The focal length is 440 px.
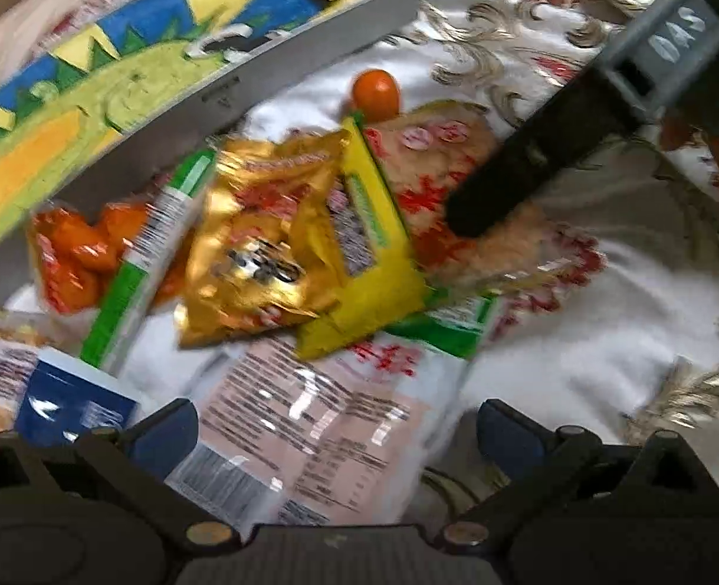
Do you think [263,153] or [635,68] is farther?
[263,153]

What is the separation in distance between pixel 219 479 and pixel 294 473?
0.026m

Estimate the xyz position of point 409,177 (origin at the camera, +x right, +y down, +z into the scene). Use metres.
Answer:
(0.022, -0.049, 0.183)

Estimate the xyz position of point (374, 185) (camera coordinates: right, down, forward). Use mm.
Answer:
(6, -42, 167)

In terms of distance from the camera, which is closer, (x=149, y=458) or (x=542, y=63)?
(x=149, y=458)

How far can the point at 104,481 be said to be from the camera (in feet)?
0.218

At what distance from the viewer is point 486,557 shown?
0.184 ft

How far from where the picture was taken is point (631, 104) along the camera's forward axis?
0.085m

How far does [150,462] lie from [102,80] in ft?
1.076

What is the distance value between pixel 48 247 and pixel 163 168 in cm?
8.4

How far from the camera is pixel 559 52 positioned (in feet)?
0.911

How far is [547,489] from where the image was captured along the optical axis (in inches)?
2.78

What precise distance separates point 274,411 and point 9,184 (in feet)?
0.872

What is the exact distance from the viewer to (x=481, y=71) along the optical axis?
0.827 feet

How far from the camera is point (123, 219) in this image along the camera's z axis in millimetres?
167

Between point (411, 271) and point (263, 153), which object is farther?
point (263, 153)

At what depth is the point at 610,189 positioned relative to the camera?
189 mm
